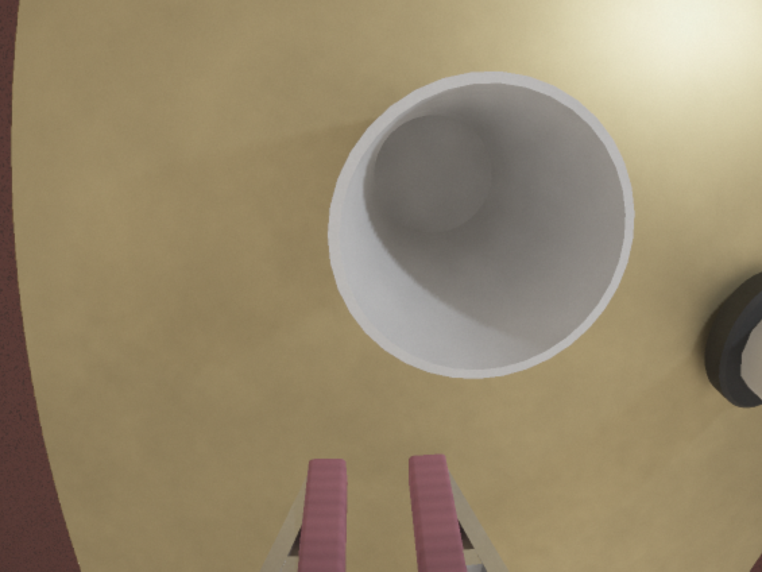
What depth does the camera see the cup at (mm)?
238

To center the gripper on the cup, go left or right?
right

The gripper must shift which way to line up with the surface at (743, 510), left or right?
right

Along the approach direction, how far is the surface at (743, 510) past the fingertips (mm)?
162

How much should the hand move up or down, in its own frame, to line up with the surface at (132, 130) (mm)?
39 up

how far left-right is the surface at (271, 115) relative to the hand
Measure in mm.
44 to the left

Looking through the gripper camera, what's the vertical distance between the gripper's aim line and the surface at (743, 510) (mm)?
251 down

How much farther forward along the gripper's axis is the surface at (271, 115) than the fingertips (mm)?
176

